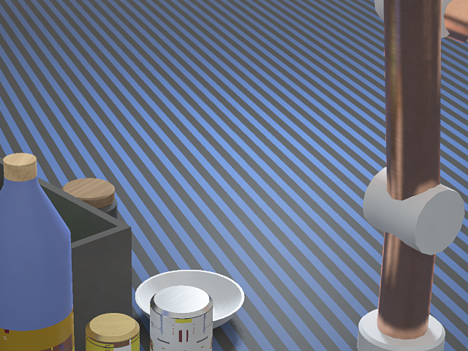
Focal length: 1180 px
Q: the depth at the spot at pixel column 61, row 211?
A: It's 1.36 meters away.
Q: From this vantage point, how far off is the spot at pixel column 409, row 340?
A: The depth is 1.33 meters.
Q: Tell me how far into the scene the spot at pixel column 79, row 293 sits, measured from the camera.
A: I'd say 1.25 meters.
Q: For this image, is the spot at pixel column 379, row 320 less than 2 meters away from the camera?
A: yes
